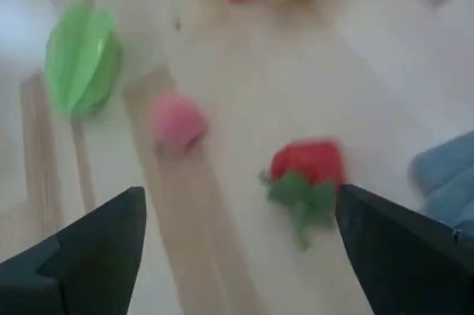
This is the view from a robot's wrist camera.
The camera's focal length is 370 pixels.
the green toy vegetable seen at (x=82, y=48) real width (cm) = 4.7
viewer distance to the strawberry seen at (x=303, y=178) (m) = 0.148
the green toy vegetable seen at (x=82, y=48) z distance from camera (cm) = 24.1
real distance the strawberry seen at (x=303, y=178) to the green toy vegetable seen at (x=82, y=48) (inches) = 6.6
